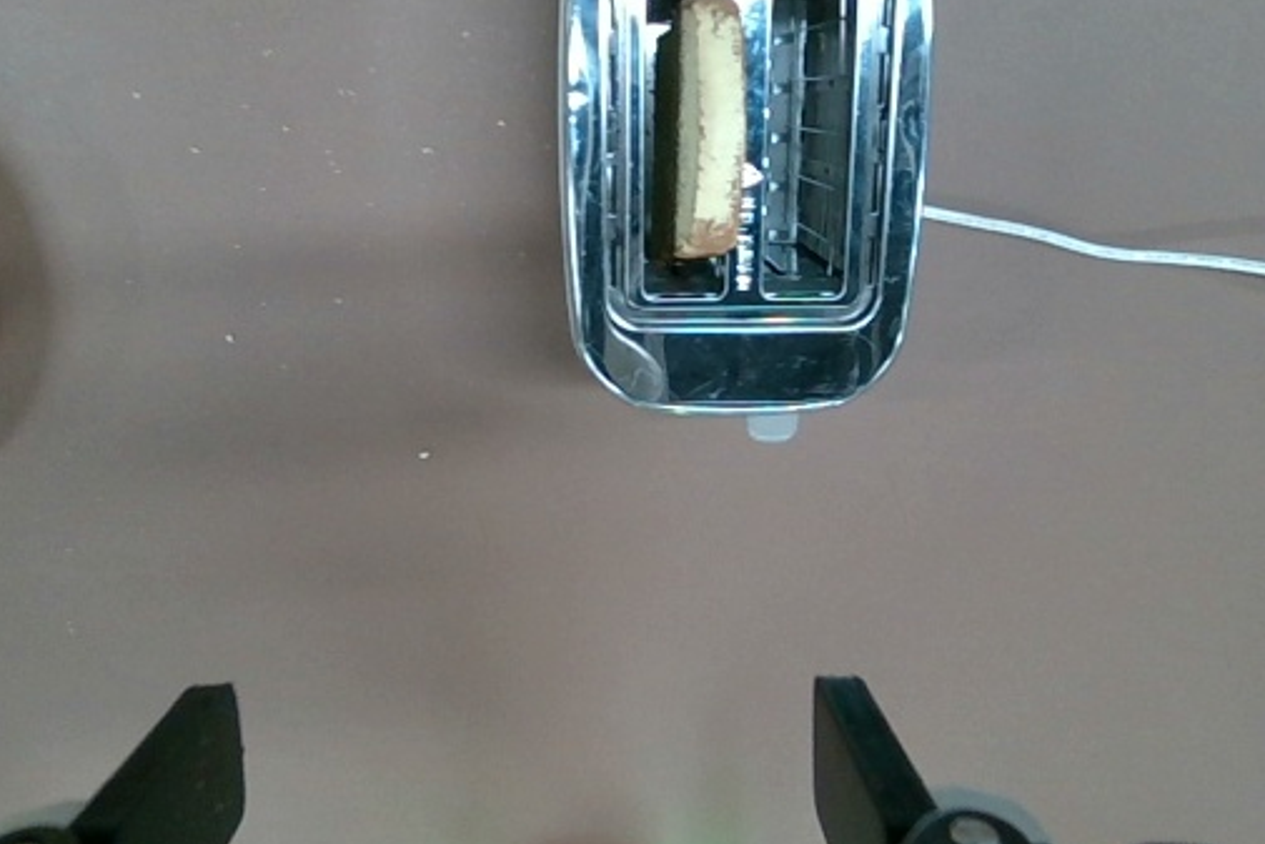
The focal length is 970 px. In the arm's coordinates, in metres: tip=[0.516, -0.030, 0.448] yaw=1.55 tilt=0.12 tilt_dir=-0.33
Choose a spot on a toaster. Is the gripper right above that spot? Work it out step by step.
Toaster: pixel (750, 366)
Where the gripper would land: (584, 337)
Error right in the image ≈ 0.073 m
Error up in the image ≈ -0.014 m
Image right, in the arm's axes = (cos(yaw), sin(yaw)) = (cos(1.55), sin(1.55)) = (0.021, 1.000)
Image up, in the arm's axes = (-sin(yaw), cos(yaw)) = (-1.000, 0.021)
Move = error right * image right + error up * image up = 0.073 * (0.021, 1.000) + (-0.014) * (-1.000, 0.021) = (0.016, 0.073) m
Goal = tip + move = (0.516, -0.030) + (0.016, 0.073) = (0.532, 0.043) m
Distance to move = sqrt(0.016^2 + 0.073^2) = 0.075 m
Lined up (within 0.02 m)? 0.075 >= 0.02, so no
